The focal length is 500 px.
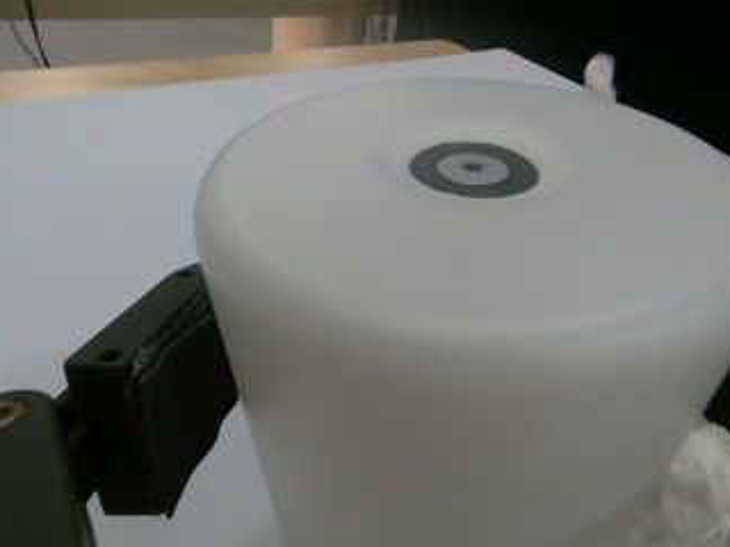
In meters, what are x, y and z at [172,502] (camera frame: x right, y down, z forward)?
(-0.029, 0.035, 0.077)

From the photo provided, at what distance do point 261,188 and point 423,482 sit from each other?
43 mm

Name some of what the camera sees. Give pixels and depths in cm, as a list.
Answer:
- cup (471, 343): 4.8 cm

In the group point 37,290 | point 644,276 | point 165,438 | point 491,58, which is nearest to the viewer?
point 644,276

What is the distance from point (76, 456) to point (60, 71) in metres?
0.423

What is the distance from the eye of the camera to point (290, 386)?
0.061 metres

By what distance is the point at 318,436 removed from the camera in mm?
64

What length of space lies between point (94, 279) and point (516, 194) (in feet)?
0.656

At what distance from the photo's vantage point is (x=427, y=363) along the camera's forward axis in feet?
0.161

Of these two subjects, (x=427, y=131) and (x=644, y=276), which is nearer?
(x=644, y=276)

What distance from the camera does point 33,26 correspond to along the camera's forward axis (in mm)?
1273

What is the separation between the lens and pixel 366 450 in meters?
0.060

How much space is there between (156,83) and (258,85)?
84 mm

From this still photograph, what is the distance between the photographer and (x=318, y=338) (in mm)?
53

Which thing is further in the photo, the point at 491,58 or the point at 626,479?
the point at 491,58

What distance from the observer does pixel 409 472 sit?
60mm

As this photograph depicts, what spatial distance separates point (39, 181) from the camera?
259mm

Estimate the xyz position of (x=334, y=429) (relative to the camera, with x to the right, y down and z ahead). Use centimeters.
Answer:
(-0.4, 1.9, 6.1)
